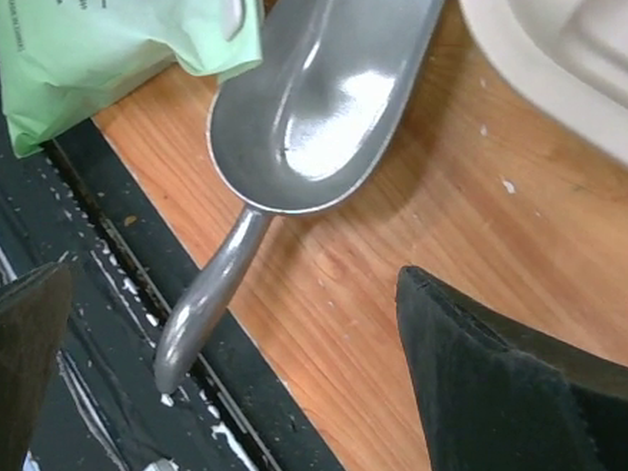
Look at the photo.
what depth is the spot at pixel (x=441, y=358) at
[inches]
Estimated at 4.7 in.
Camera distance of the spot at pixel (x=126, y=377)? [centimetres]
Estimated at 30.2 cm.
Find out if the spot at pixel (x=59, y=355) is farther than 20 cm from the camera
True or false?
true
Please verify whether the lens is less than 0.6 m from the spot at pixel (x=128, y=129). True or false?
true
